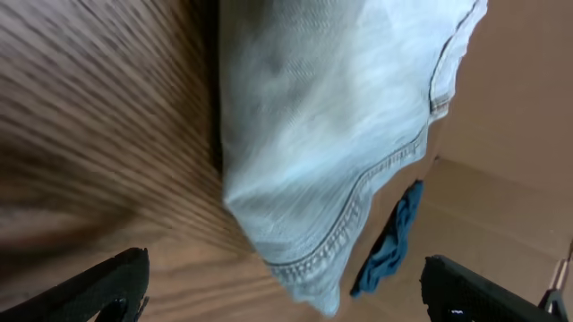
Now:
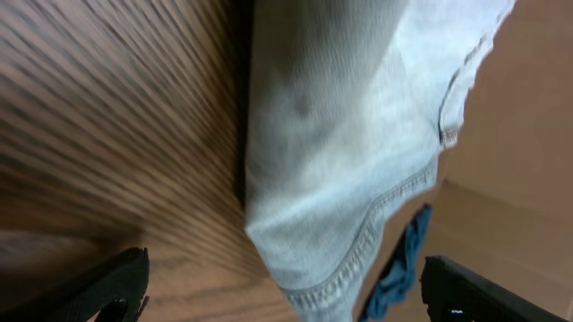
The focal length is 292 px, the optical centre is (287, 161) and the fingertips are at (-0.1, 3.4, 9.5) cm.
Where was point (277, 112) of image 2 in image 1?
[247, 67]
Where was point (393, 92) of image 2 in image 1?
[378, 54]
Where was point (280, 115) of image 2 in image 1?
[251, 71]
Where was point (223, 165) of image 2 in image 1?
[197, 133]
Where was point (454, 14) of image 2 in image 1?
out of view
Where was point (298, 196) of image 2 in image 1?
[278, 165]
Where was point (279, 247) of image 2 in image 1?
[261, 219]
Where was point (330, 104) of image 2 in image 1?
[305, 59]
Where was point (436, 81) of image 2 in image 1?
[426, 48]
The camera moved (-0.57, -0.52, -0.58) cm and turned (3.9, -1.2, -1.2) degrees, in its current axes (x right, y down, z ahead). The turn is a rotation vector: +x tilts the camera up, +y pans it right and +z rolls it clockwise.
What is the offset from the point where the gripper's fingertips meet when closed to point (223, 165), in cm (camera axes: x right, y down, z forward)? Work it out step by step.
Match in image 1: (197, 133)
Lens distortion: small
Without the rotation = (197, 133) rotated by (-3.9, 1.2, 1.2) degrees = (204, 151)
Parallax in x = 204 − 223 = -19 px
Pixels from centre = 204 − 287 = -83 px
Depth = (focal length × move right − pixels from centre × move ahead) / parallax = (292 × (-0.57) − (-83) × (-0.58)) / (-19) = (-166.44 − 48.14) / (-19) = -214.58 / (-19) = 11.3 cm
Right of the camera = (x − centre x) × depth / focal length = (223 − 287) × 11.3 / 292 = -2.5 cm
Down from the camera = (y − centre y) × depth / focal length = (165 − 161) × 11.3 / 292 = 0.2 cm
Offset = (right, down, depth) − fingertips = (-2.5, 0.2, 11.3) − (-0.1, 3.4, 9.5) = (-2.4, -3.2, 1.8) cm
Between the fingers? no
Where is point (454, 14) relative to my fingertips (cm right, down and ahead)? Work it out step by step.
Match in image 1: out of view, so can't triangulate
Estimated depth ≈ 16.6 cm
Right of the camera ≈ 9.6 cm
Down from the camera ≈ -8.5 cm
Offset = (right, down, depth) − fingertips = (9.6, -8.5, 16.6) − (-0.1, 3.4, 9.5) = (9.7, -11.9, 7.1) cm
Between the fingers? no
